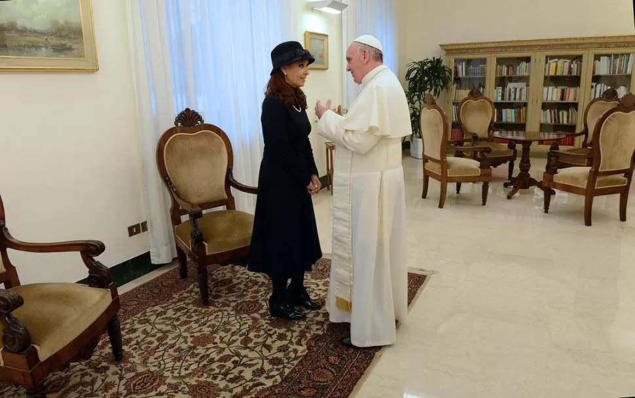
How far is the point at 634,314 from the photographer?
2.80 metres

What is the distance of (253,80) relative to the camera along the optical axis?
4.25m

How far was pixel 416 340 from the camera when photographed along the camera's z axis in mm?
2582

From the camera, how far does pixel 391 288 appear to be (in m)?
2.41

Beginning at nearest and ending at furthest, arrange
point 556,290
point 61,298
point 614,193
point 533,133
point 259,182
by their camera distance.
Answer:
point 61,298 < point 259,182 < point 556,290 < point 614,193 < point 533,133

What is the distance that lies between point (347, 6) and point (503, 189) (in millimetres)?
3035

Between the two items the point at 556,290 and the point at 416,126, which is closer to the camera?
the point at 556,290

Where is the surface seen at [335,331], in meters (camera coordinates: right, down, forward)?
(0.10, 0.76, 2.66)

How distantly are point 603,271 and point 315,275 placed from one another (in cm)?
211

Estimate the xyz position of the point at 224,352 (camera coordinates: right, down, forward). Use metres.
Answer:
(-0.50, 0.82, 2.50)

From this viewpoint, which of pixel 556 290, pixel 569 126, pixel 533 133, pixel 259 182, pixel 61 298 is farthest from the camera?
pixel 569 126

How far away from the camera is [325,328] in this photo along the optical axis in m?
2.70

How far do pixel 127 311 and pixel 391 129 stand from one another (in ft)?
6.64

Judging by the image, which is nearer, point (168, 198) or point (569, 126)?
point (168, 198)

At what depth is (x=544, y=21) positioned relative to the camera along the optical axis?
7.63 meters

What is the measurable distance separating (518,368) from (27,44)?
3.16 meters

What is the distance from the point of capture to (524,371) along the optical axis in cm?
229

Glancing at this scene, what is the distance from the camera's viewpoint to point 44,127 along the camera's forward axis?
9.12 feet

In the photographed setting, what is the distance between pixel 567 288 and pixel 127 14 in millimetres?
3529

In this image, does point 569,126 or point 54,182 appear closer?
point 54,182

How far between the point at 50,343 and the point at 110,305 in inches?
15.3

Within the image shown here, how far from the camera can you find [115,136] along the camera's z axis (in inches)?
127

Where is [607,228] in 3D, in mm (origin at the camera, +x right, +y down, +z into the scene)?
(2696, 277, 4348)
